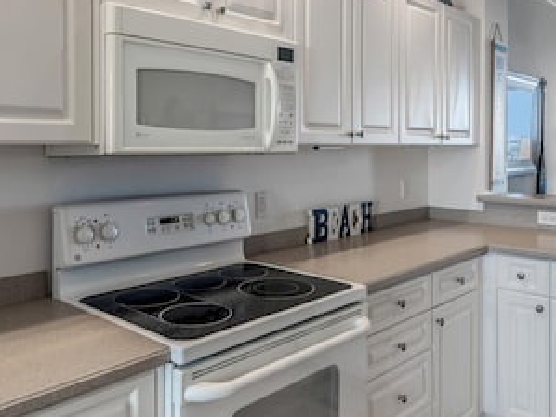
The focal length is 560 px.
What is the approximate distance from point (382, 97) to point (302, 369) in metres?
1.35

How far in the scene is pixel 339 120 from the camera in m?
2.26

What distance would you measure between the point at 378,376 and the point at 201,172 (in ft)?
3.22

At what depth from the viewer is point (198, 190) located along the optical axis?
83.3 inches

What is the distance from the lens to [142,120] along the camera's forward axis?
4.98ft

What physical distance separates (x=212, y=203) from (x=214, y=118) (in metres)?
0.43

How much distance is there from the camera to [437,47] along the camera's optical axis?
282 cm

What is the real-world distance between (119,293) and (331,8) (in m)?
1.34

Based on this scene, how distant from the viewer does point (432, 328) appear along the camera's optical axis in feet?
7.63

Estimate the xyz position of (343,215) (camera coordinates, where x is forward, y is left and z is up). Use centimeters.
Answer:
(277, -32, -2)

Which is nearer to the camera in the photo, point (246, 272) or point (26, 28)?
point (26, 28)

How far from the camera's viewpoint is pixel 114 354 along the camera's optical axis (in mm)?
1292

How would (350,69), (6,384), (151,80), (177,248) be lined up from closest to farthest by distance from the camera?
1. (6,384)
2. (151,80)
3. (177,248)
4. (350,69)

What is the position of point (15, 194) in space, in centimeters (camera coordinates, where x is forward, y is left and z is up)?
(165, 77, 5)

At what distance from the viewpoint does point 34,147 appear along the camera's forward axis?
1.66 metres

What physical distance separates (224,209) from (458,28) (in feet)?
5.88

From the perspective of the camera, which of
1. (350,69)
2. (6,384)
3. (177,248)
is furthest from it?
(350,69)

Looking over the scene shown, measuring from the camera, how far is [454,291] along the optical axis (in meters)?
2.44

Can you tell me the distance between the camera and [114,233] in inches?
68.5

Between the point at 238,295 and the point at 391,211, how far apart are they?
1652 mm

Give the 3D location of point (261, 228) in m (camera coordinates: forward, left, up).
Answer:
(2.42, 0.07, -0.07)

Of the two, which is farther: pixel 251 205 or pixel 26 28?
pixel 251 205

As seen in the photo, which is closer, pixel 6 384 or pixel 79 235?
pixel 6 384
